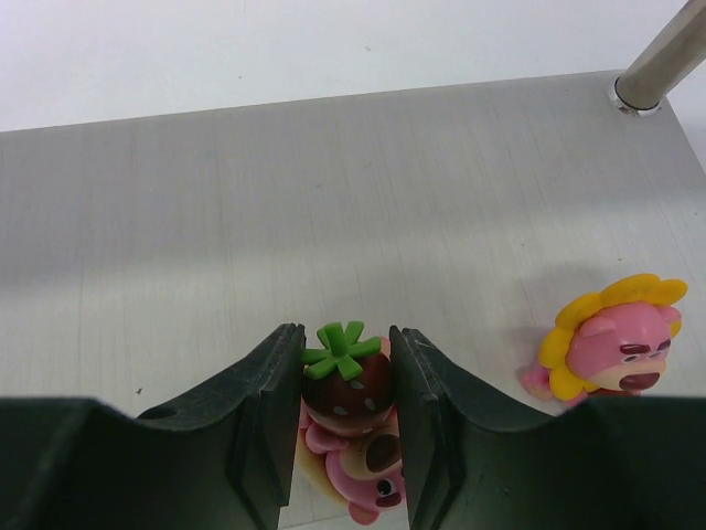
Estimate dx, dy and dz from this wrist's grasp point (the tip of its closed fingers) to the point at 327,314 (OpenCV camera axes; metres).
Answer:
(-0.008, 0.004, 0.044)

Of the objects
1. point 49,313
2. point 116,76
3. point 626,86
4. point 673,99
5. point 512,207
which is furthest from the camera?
point 673,99

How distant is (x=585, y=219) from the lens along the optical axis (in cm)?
21.9

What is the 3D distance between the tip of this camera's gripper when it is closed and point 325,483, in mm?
58

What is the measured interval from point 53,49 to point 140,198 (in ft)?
0.652

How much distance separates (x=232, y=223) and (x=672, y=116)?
25.3cm

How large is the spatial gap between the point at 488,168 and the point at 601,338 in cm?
10.9

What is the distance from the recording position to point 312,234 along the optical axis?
8.09 inches

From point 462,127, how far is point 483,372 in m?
0.128

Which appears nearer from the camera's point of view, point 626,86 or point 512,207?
point 512,207

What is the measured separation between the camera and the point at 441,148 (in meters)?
0.227

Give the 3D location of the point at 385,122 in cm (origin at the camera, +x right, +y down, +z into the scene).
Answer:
(1.8, -7.5, 23.0)

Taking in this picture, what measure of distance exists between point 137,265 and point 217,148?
0.070 meters

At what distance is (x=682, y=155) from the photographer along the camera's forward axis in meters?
0.237

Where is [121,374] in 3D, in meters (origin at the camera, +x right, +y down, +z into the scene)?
(-0.095, 0.046, 0.178)

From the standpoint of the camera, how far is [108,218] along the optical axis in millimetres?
201

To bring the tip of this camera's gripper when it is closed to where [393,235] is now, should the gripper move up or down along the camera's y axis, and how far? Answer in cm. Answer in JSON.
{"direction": "up", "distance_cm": 3.2}

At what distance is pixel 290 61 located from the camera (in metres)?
0.321

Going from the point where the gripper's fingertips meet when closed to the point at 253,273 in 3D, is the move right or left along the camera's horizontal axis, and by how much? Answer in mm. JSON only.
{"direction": "left", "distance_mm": 41}

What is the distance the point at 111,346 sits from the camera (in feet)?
0.596

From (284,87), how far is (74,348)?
0.722 ft

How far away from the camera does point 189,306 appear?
19.0 cm

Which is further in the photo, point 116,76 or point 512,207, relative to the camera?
point 116,76

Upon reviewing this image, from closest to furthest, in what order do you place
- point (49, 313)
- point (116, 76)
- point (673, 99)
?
point (49, 313), point (116, 76), point (673, 99)

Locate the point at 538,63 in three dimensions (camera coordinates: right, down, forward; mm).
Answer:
(148, -157, 338)

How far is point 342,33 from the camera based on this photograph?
334mm

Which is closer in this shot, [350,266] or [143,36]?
[350,266]
